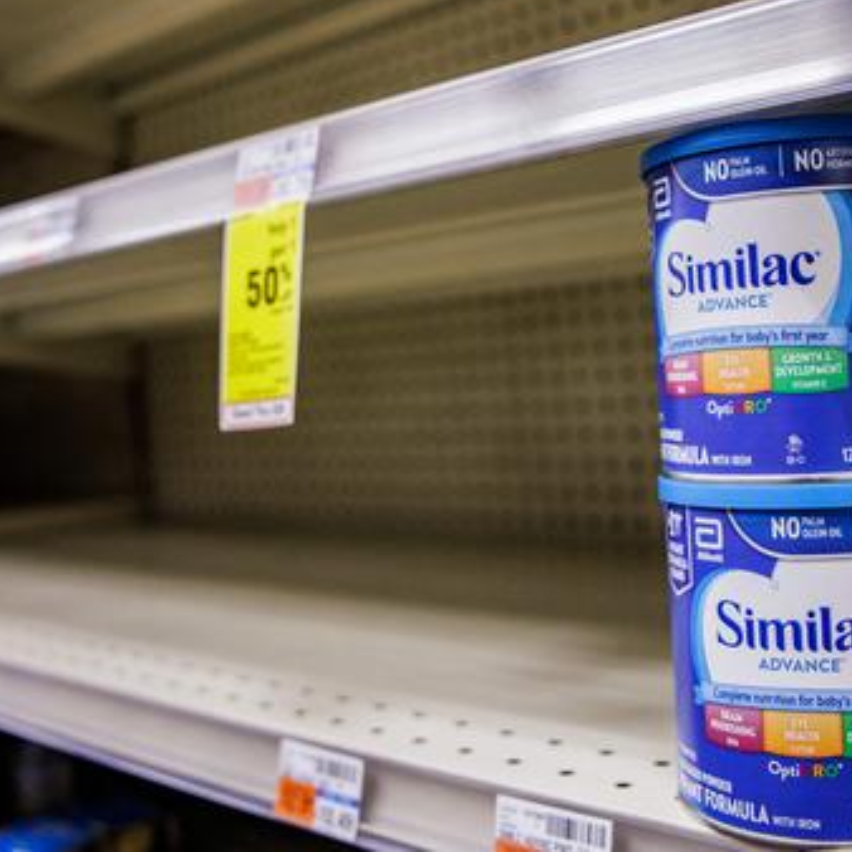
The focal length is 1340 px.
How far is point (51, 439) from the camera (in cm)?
173.0
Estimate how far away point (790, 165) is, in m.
0.453
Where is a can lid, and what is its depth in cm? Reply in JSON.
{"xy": [817, 492], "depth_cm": 44.6}
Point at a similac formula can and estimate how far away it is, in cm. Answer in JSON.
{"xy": [805, 301], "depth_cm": 44.8}
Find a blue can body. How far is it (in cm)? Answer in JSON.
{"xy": [823, 661], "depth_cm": 44.7}
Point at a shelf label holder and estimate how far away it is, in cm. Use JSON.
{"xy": [263, 281], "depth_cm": 62.2}
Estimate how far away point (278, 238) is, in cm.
61.4
